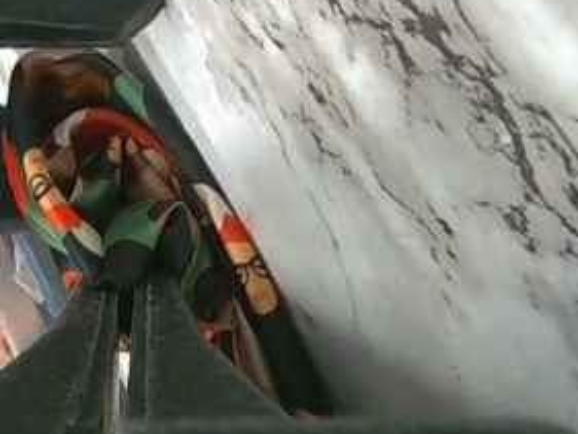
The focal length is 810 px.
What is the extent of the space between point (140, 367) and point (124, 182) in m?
0.050

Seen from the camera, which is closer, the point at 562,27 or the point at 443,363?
the point at 562,27

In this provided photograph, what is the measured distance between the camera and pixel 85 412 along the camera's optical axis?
80mm

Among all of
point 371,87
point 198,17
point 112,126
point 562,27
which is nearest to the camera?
point 562,27

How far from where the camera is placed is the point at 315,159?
0.102 m

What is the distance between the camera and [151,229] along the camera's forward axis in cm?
13.0

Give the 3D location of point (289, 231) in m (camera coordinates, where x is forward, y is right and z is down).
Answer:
(0.118, 0.000, 0.002)

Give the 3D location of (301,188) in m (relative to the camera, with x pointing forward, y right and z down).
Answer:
(0.109, 0.001, -0.004)

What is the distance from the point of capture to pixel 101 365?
0.095 m

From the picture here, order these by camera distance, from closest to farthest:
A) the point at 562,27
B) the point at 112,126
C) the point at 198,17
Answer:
the point at 562,27
the point at 198,17
the point at 112,126

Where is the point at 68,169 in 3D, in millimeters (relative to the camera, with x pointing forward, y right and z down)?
(134, -37, -8)

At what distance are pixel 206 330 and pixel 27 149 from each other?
0.043 m

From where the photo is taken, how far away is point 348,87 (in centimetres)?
8.9

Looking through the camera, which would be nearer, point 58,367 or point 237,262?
point 58,367

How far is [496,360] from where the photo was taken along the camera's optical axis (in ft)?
0.289

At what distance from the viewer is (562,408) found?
0.082 metres

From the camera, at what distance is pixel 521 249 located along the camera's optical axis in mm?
77

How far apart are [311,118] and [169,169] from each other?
0.045 m

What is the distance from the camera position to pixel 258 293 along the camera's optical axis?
0.422 feet

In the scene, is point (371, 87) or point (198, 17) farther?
point (198, 17)

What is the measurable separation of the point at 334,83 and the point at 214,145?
0.135ft
